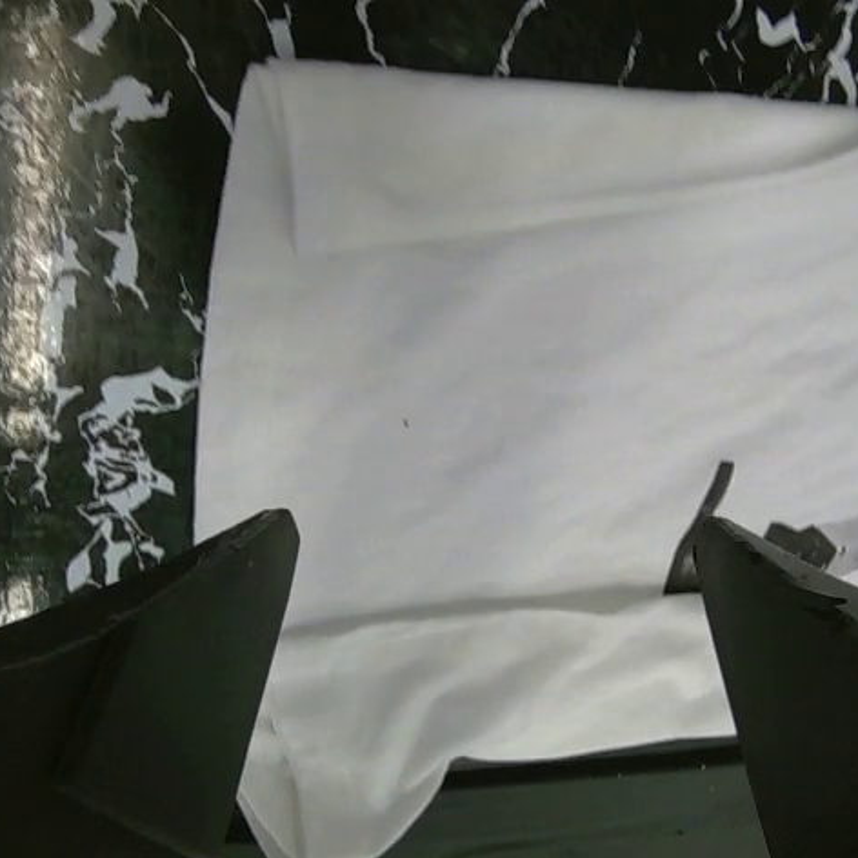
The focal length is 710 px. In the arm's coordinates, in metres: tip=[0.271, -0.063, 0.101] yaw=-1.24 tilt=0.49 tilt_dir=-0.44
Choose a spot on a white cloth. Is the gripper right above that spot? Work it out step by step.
White cloth: pixel (511, 308)
Going straight down, the gripper lands at: (395, 361)
Error right in the picture: about 0.040 m
Error up in the picture: about 0.014 m
Picture right, in the arm's axes = (cos(yaw), sin(yaw)) = (cos(-1.24), sin(-1.24)) = (0.325, -0.946)
Picture up, in the arm's axes = (-sin(yaw), cos(yaw)) = (0.946, 0.325)
Move = error right * picture right + error up * picture up = 0.040 * (0.325, -0.946) + 0.014 * (0.946, 0.325) = (0.026, -0.033) m
Target = tip + move = (0.271, -0.063) + (0.026, -0.033) = (0.297, -0.096) m
Length of the move = sqrt(0.026^2 + (-0.033)^2) = 0.042 m
Lined up (within 0.02 m)? 0.042 >= 0.02, so no
